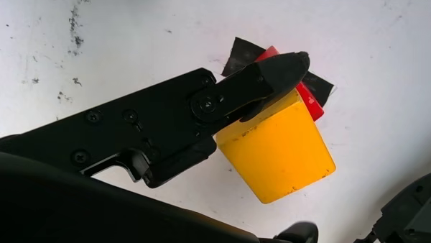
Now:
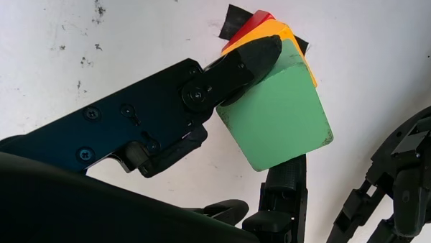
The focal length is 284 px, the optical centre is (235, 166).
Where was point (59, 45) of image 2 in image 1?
[31, 78]
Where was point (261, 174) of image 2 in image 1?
[261, 215]
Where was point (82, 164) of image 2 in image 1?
on the gripper
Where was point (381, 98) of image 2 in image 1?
[405, 145]
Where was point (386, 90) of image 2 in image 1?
[411, 138]
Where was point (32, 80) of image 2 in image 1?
[2, 113]
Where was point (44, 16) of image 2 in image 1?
[11, 46]
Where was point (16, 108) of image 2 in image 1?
out of view
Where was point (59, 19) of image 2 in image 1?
[30, 49]
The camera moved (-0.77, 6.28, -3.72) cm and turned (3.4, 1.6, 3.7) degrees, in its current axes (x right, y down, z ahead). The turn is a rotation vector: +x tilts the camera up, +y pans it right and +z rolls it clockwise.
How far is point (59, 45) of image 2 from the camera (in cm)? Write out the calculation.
Match in image 1: (31, 78)
Lens distortion: small
Corrected for the turn = (31, 78) rotated by (-3.4, -1.6, -3.7) degrees = (17, 108)
Disparity in y = 108 - 45 = 63 px
Pixels from centre = 108 - 166 = -58 px
Depth = (focal length * move down - pixels from centre * move ahead) / disparity = (284 * 6.28 - (-58) * (-3.72)) / 63 = (1783.52 - 215.76) / 63 = 1567.76 / 63 = 24.9 cm
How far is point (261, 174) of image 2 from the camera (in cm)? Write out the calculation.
Match in image 1: (261, 215)
Lens distortion: small
Corrected for the turn = (261, 215) rotated by (-3.4, -1.6, -3.7) degrees = (257, 231)
Disparity in y = 231 - 174 = 57 px
Pixels from centre = 231 - 166 = 65 px
Depth = (focal length * move down - pixels from centre * move ahead) / disparity = (284 * 6.28 - 65 * (-3.72)) / 57 = (1783.52 - (-241.8)) / 57 = 2025.32 / 57 = 35.5 cm
